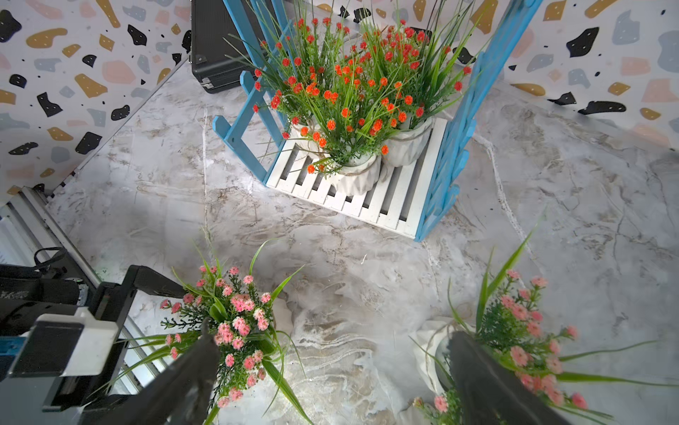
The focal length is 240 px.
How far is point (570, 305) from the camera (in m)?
0.33
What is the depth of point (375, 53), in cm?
27.7
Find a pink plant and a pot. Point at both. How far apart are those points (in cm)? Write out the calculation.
Pink plant: pixel (520, 357), depth ≈ 15.9 cm
Pot: pixel (352, 180), depth ≈ 35.4 cm
Offset in the image plane ≈ 16.5 cm
Depth offset = 35.4 - 15.9 = 19.5 cm
Straight-line distance = √(offset in the image plane² + depth offset²) = √(16.5² + 19.5²) = 25.5 cm
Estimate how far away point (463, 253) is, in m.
0.37
